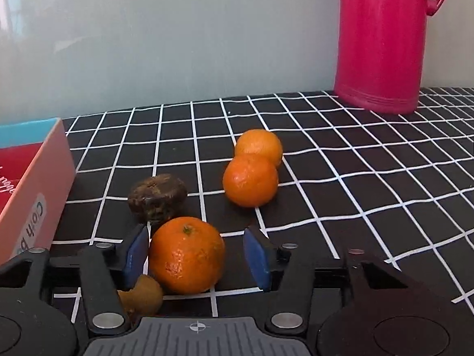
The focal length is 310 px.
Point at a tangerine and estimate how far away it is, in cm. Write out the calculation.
Position in the image: (264, 143)
Opposite edges: (238, 139), (282, 151)
Span in pixels = √((282 - 238)² + (151 - 139)²) = 46 px
True span ≈ 3.8 cm
Distance from the camera = focal length × true span / span in pixels = 310 × 3.8 / 46 = 25.6 cm
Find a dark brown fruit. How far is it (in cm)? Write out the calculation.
Position in the image: (156, 198)
Opposite edges: (132, 212), (185, 185)
Span in pixels = √((185 - 132)² + (212 - 185)²) = 59 px
True span ≈ 4.1 cm
Distance from the camera = focal length × true span / span in pixels = 310 × 4.1 / 59 = 21.5 cm
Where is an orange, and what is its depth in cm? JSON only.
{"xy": [188, 250], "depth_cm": 14.5}
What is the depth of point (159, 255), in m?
0.148
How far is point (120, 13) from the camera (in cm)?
38.2
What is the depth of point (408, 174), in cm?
23.3
